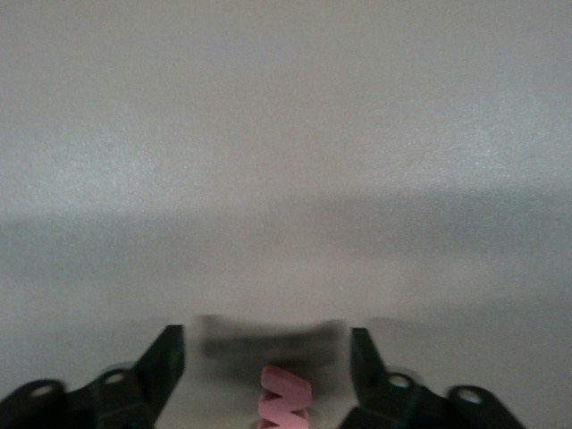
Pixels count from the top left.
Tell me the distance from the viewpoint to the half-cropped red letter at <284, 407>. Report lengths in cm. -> 15.7 cm.
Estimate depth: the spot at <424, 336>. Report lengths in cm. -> 16.1 cm.
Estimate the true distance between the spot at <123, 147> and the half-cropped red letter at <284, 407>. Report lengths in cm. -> 14.1 cm.
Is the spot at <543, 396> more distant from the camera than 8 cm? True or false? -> True.
